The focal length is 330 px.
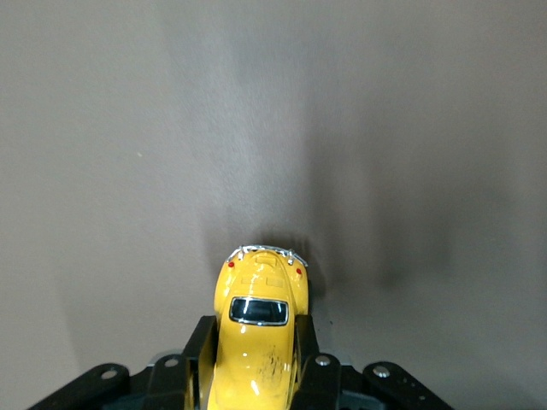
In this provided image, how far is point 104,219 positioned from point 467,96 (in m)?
0.20

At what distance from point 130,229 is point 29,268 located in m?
0.07

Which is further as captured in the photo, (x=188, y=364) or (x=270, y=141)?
(x=270, y=141)

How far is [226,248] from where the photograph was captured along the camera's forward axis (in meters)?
0.18

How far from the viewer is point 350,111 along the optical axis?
16.6 cm

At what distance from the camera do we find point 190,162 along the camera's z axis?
0.579 ft

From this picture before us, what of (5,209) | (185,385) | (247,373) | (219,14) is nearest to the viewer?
(185,385)

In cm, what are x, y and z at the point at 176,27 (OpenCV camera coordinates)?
(-5.0, -9.1, 16.5)

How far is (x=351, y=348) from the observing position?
187mm

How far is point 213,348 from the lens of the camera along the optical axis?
0.501 ft

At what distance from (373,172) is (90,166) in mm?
153

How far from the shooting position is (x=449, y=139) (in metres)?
0.16

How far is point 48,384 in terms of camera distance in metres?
0.21

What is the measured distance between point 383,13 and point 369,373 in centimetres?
15.7

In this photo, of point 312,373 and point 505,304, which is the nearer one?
point 312,373

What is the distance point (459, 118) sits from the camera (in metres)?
0.16

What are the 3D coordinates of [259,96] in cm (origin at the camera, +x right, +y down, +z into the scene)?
(-0.9, -5.7, 16.8)
